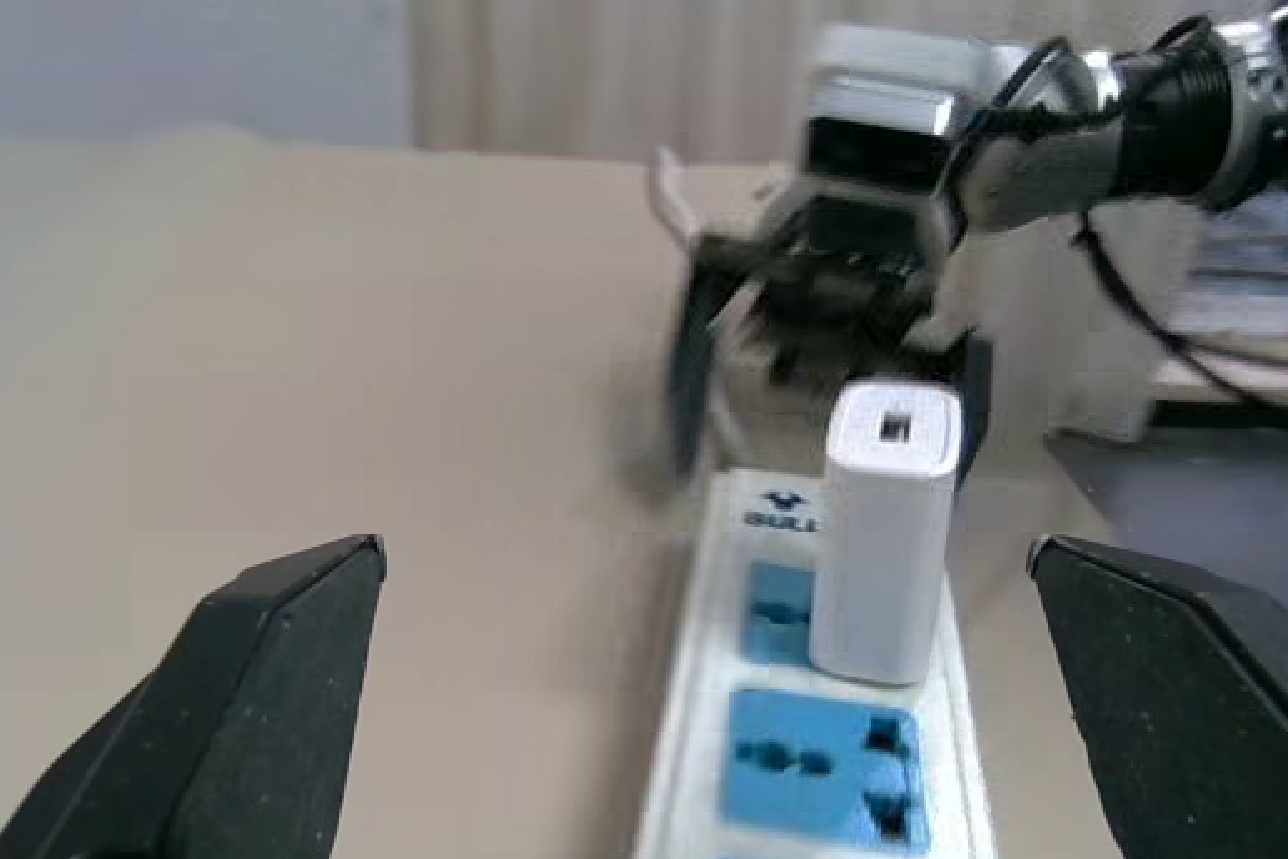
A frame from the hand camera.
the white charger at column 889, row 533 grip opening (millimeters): 23
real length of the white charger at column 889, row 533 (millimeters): 67
